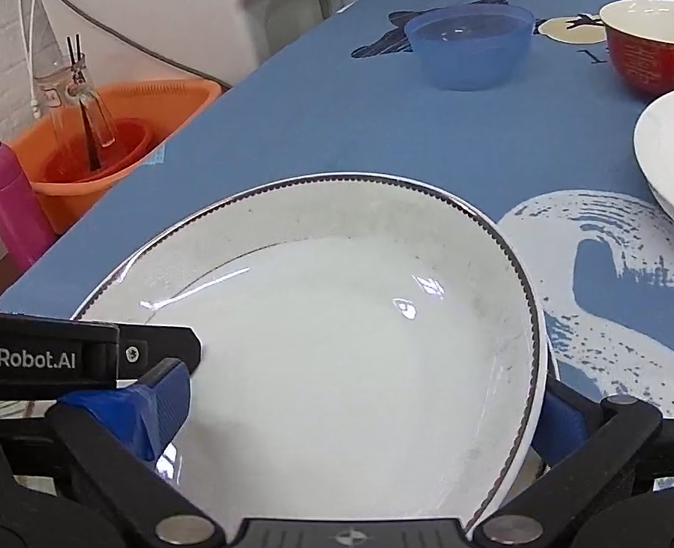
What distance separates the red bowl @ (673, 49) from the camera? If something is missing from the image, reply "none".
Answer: 273 mm
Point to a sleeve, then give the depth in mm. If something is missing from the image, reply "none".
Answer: none
